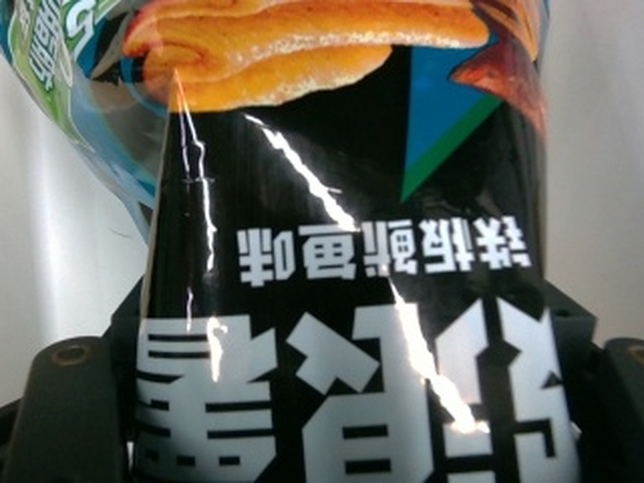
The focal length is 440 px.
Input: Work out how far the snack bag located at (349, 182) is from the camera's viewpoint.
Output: approximately 6.3 centimetres
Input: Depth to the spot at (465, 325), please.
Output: approximately 6.2 centimetres
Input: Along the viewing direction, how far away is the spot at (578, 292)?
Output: approximately 15.6 centimetres
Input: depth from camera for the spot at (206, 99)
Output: approximately 6.2 centimetres
